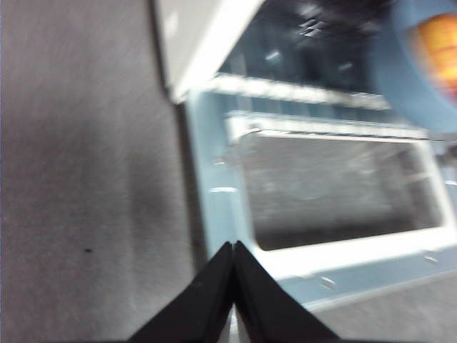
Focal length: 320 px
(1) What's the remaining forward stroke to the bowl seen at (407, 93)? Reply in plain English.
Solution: Still 174 mm.
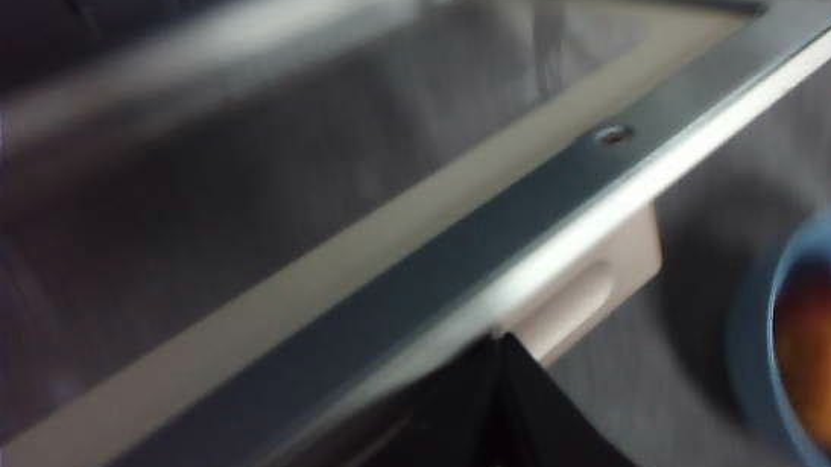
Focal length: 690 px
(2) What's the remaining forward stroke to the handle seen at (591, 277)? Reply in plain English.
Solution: Still 36 mm.
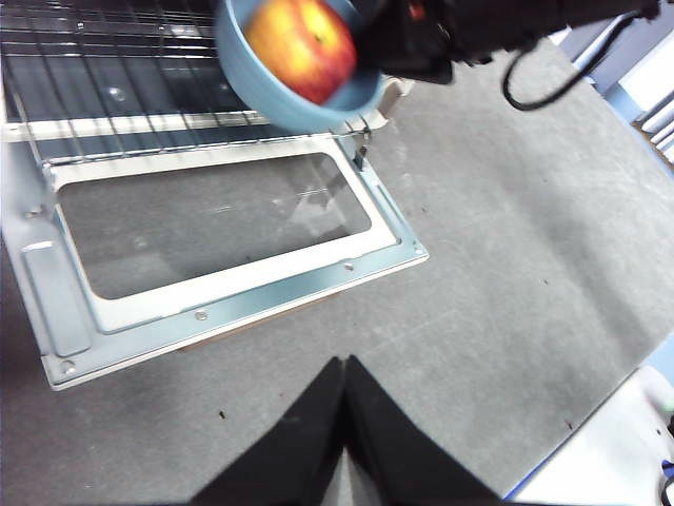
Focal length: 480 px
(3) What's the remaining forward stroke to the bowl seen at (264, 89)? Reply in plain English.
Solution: Still 221 mm.
